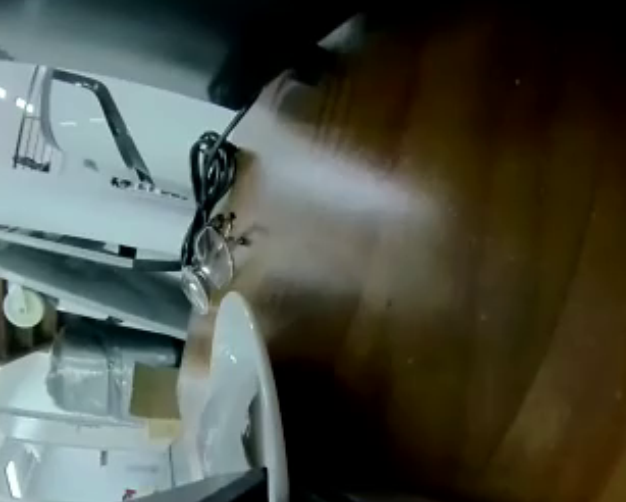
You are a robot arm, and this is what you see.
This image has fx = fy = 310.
Is the spot at pixel (302, 329) further back in the scene than the spot at pixel (463, 64)?
Yes
The spot at pixel (194, 88) further away than the spot at pixel (453, 166)?
Yes
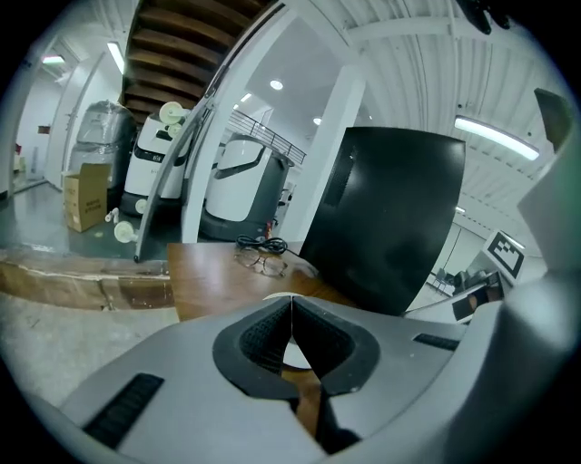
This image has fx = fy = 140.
Is the spot at pixel (351, 205) further back in the scene than the spot at pixel (384, 275)?
Yes
The spot at pixel (391, 174) further away than the spot at pixel (203, 217)?
No
